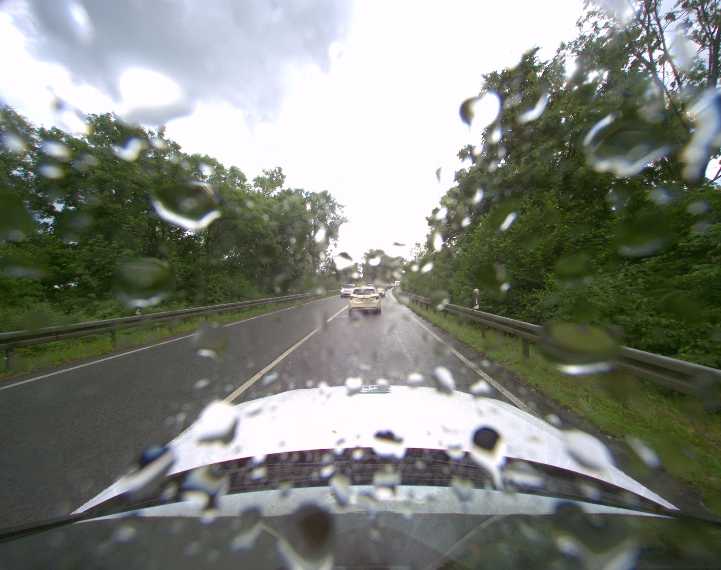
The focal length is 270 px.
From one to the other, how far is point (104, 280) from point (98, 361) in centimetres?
673

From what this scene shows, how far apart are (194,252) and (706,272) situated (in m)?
20.2

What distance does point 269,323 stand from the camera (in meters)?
11.0

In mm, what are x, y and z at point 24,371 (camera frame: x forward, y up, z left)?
(4898, -1588, 6188)

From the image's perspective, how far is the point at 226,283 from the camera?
16.8 m

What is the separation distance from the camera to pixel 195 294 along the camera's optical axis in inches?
584

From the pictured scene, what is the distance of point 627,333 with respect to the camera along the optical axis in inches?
225

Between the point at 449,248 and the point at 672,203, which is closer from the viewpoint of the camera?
the point at 672,203

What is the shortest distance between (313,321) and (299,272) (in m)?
27.2

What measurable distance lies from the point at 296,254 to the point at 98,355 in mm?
22906

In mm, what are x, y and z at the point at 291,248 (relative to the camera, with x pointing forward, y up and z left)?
(32224, 4043, 8815)

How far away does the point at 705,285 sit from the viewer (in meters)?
3.98

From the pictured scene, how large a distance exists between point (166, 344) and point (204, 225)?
12.4 m

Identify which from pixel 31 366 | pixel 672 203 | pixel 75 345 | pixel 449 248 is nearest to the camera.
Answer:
pixel 31 366

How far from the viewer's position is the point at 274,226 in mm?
23940

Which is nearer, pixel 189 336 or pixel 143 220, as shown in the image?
pixel 189 336

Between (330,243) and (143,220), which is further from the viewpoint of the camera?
(330,243)

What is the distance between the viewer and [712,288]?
3968mm

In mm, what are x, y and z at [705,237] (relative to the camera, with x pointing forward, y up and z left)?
(4652, 777, -5860)

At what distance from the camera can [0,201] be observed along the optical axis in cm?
1009

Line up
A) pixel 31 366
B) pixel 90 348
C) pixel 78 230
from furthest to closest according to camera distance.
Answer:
1. pixel 78 230
2. pixel 90 348
3. pixel 31 366

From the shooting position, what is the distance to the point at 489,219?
9.27m

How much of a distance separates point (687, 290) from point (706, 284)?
367 mm
